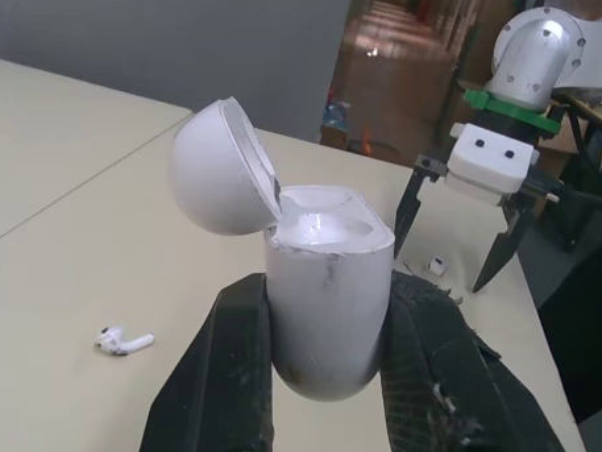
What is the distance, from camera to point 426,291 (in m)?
0.083

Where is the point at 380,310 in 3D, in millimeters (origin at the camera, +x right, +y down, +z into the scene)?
(12, 13, 80)

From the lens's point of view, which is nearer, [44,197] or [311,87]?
[44,197]

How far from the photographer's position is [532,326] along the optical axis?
38.7 centimetres

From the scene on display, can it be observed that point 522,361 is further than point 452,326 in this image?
Yes

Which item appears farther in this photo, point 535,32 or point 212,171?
point 535,32

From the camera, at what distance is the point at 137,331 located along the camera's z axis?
0.291 meters

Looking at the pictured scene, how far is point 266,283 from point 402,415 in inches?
1.12

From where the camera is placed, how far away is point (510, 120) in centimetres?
36.9

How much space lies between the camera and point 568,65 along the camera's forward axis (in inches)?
14.22

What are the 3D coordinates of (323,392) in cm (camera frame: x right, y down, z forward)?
(0.3, 2.7, 8.2)

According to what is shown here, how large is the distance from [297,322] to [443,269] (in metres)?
0.361

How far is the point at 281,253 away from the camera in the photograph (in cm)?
7.6

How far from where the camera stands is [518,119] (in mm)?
368

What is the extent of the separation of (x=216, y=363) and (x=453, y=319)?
3.4 centimetres

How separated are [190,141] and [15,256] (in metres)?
0.301

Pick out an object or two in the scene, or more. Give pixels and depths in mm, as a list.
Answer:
- lid [221, 168]: 75 mm

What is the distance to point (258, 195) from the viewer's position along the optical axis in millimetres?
76
